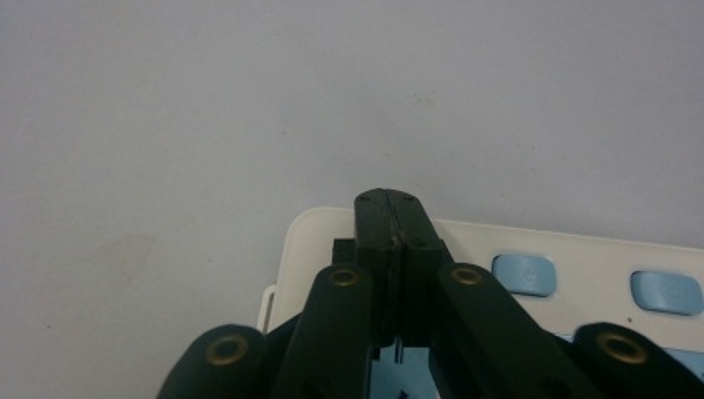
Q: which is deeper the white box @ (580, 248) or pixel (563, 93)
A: pixel (563, 93)
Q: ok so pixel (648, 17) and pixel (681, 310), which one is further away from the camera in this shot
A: pixel (648, 17)
